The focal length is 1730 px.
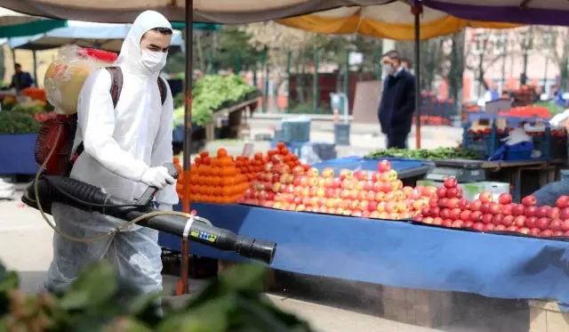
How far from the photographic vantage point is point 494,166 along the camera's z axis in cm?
1823

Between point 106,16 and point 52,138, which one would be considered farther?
point 106,16

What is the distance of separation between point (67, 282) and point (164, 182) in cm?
87

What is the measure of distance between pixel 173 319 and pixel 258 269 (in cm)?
33

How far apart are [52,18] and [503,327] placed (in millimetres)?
4809

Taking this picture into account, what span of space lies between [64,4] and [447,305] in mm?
4317

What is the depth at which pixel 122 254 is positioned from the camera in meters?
9.27

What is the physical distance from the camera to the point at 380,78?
60125 millimetres

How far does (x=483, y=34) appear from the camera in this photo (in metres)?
71.9

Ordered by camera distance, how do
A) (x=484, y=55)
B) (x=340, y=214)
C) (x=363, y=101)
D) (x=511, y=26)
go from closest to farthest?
(x=340, y=214)
(x=511, y=26)
(x=363, y=101)
(x=484, y=55)

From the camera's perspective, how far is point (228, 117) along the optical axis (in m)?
42.2

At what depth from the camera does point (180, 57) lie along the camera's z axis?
262ft

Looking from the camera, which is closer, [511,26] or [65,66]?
[65,66]

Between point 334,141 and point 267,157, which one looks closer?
point 267,157

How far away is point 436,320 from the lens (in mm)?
11992

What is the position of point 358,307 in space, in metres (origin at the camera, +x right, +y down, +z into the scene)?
(0.56, 1.06, 12.97)

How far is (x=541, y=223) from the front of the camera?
1119 centimetres

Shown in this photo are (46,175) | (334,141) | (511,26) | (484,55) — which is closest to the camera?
(46,175)

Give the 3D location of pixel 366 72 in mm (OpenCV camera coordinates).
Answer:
(3020, -3429, 63656)

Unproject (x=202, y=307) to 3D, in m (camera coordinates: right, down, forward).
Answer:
(-0.14, 0.24, 2.94)

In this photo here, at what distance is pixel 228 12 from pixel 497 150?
4.36 m

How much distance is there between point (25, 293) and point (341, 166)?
14008 mm

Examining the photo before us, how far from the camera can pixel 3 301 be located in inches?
128
